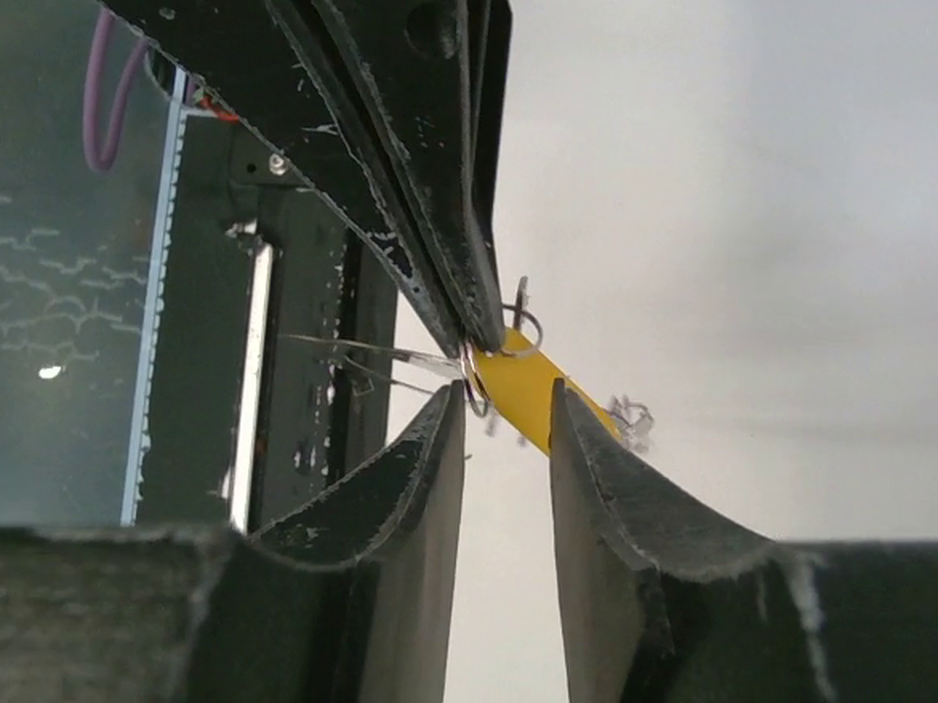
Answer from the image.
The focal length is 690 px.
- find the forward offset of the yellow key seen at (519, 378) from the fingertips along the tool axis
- 1 cm
